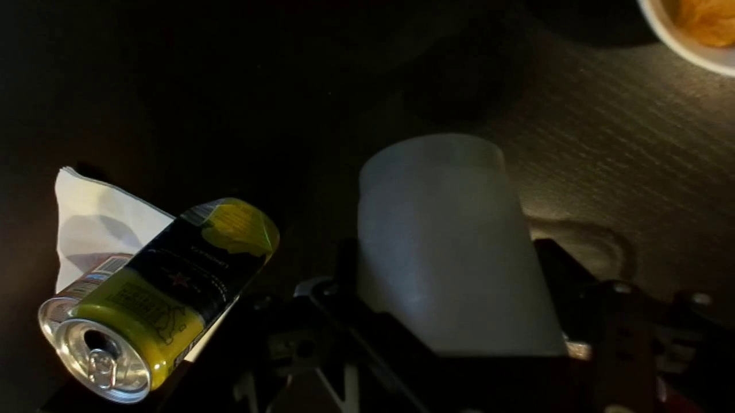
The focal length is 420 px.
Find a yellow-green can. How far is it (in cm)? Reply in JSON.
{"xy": [136, 324], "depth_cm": 20.2}
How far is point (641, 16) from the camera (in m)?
0.21
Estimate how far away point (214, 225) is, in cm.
28.8
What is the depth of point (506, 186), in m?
0.15
